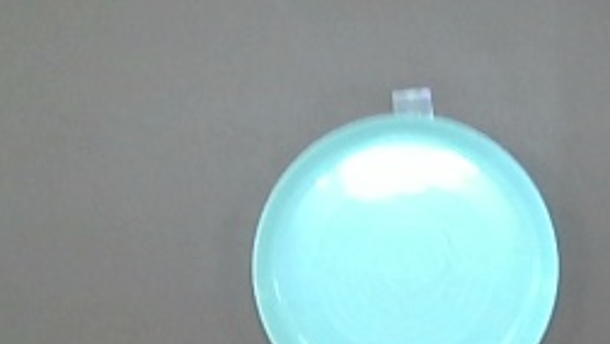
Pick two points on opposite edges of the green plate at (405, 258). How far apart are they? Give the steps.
Real size ~ 18.4 cm
Edges: (256, 253), (557, 284)
Size in pixels = sqrt((557 - 256)**2 + (284 - 253)**2) = 303 px
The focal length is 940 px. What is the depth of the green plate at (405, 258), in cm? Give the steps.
Distance from the camera = focal length * real size / size in pixels = 940 * 18.4 / 303 = 57.1 cm
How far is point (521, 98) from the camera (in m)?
0.579
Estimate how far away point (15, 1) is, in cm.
57.5
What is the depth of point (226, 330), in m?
0.585
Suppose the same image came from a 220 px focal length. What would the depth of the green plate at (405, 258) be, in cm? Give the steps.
Distance from the camera = focal length * real size / size in pixels = 220 * 18.4 / 303 = 13.4 cm
